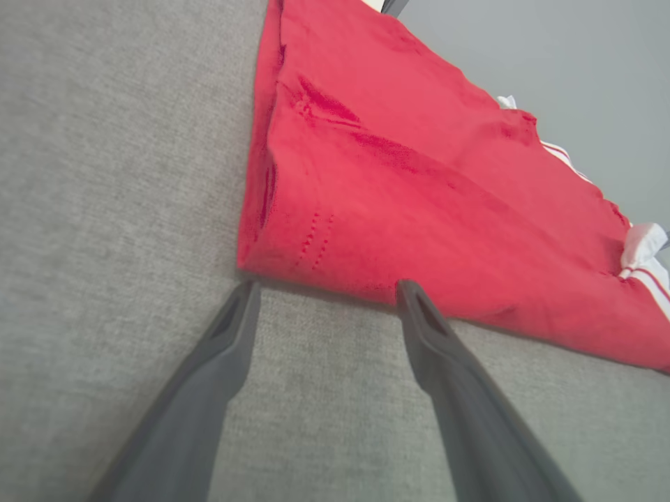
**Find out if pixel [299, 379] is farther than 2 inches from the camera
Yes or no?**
yes

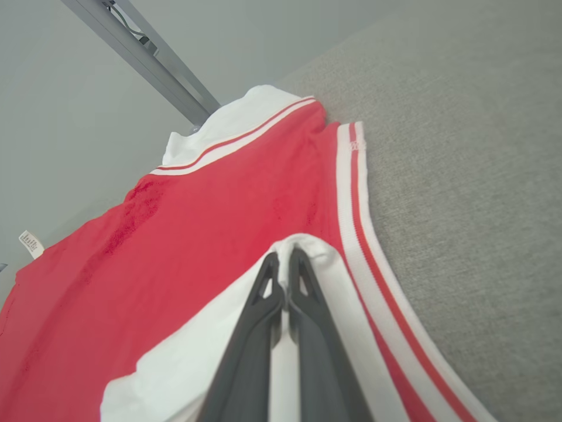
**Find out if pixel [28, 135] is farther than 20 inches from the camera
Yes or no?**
yes

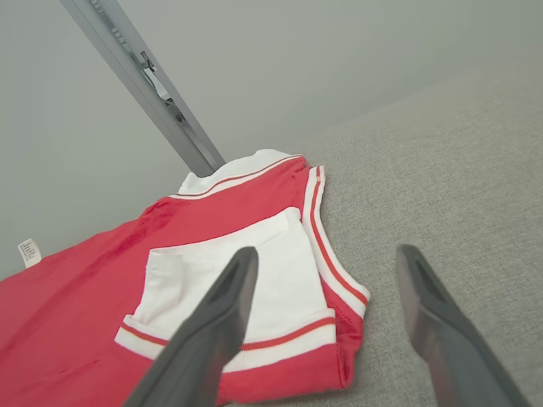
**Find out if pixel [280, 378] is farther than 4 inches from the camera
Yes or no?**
yes

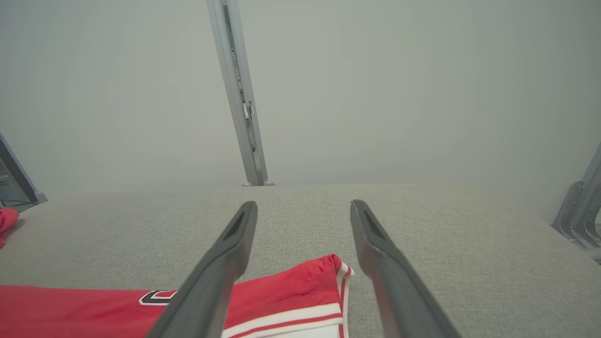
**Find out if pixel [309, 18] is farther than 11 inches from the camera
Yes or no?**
yes

